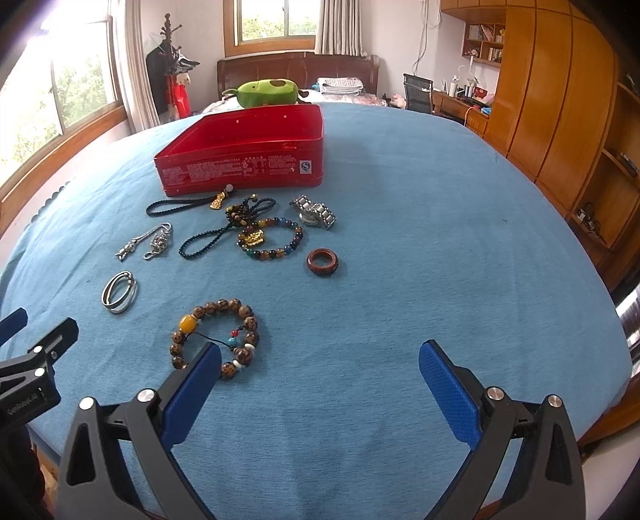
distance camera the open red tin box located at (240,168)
roughly 29.5 centimeters

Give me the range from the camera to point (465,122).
roughly 174.0 centimeters

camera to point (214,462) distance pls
roughly 12.3 centimeters

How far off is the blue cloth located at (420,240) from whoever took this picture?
roughly 26.2 centimeters

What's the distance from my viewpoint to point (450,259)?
roughly 24.6 centimeters

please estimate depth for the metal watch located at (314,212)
roughly 26.0 centimeters

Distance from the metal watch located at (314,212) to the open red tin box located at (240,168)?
roughly 12.9 centimeters

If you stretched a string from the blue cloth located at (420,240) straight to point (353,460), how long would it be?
roughly 23.0 centimeters

